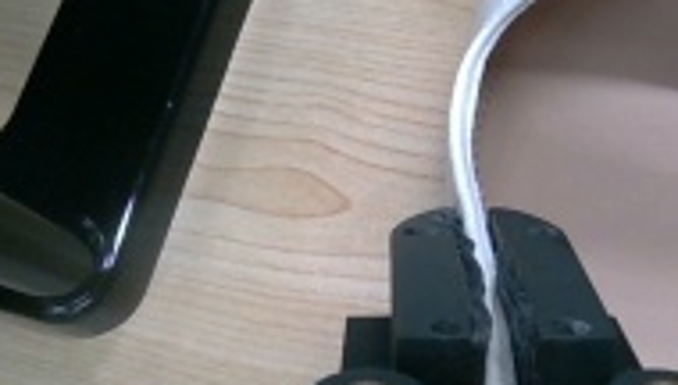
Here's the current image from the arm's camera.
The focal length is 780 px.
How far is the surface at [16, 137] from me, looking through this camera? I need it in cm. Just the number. 17.3
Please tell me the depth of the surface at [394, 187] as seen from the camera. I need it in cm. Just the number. 16.0
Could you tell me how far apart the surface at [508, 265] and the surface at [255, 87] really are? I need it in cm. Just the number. 9.8
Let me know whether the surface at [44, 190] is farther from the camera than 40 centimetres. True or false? False.
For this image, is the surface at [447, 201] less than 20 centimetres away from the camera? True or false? True.
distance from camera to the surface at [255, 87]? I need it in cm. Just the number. 17.7
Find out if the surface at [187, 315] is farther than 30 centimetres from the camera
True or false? False.
